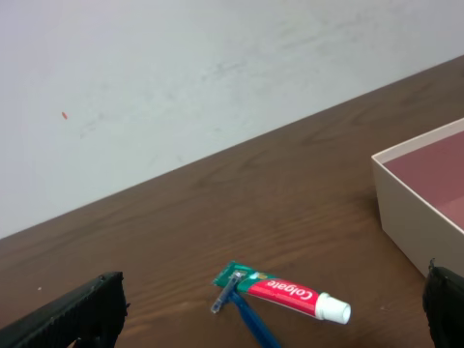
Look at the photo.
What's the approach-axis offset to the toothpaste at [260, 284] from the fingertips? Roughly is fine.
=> about 6 in
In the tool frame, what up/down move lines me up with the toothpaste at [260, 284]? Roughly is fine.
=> down by 6 in
